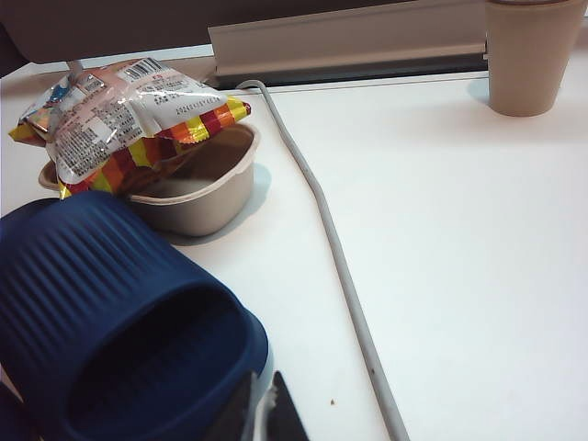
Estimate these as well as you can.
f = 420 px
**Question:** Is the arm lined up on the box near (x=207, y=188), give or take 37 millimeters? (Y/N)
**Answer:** N

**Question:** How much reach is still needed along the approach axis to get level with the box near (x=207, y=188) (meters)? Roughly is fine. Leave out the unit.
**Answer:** 0.19

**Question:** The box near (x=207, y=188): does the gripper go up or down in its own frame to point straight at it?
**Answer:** down

